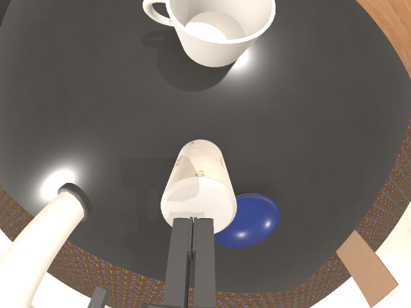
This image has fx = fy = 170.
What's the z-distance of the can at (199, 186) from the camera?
4.9 inches
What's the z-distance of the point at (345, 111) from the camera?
8.7 inches
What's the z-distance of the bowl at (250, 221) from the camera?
11.3 inches
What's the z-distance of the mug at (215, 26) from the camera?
7.1 inches
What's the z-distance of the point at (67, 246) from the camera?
56.7 inches
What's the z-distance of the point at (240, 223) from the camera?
11.3 inches
